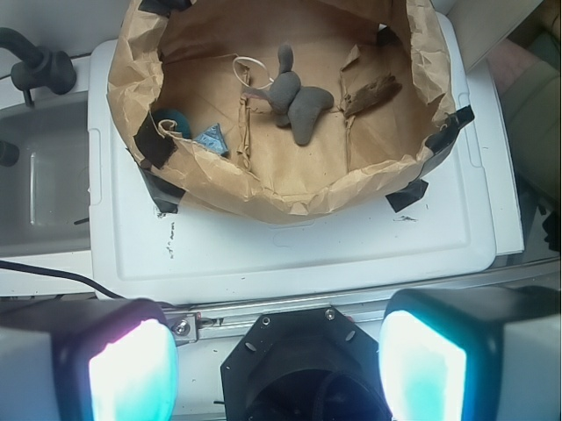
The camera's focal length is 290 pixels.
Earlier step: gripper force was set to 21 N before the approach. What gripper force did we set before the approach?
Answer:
The gripper force was set to 21 N.
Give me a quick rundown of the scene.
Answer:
An open brown paper container with black tape on its rim sits on a white plastic surface, holding a grey figure-like object, a small blue item and a few other bits. A grey sink with a dark faucet is on the left. Two gripper fingers with bright, glowing bluish pads show at the bottom.
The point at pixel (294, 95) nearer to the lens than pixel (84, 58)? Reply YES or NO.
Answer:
YES
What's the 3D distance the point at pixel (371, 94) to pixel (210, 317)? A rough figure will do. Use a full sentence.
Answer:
In the real scene, the point at pixel (371, 94) and pixel (210, 317) are separated by 272 mm, point to point.
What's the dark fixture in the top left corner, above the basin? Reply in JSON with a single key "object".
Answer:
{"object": "faucet"}
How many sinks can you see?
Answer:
There is one sink in view.
